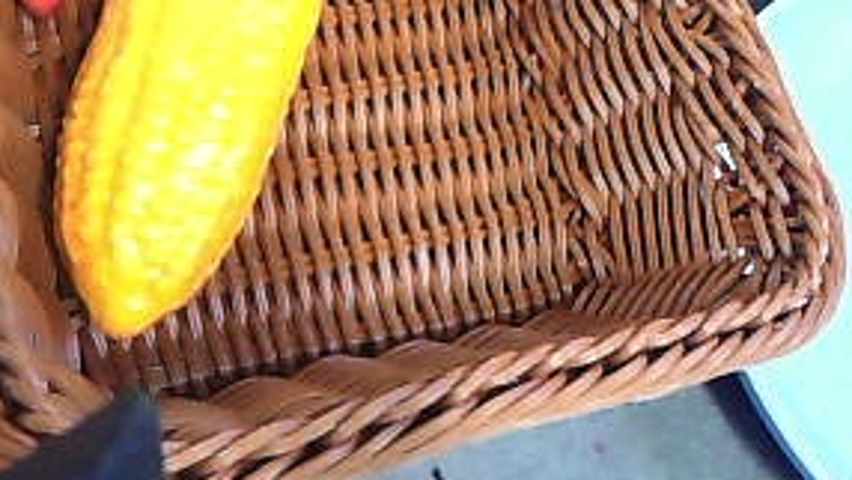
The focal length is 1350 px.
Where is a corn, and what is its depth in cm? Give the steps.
Position in the image: (192, 73)
Opposite edges: (99, 22), (293, 88)
Apparent size = √((293 - 99)² + (88 - 22)²) = 205 px
True size ≈ 4.3 cm
Depth = focal length · true size / apparent size = 1350 · 4.3 / 205 = 28.3 cm
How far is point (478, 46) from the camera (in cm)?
36.9
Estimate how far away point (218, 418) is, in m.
0.254
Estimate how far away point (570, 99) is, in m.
0.361
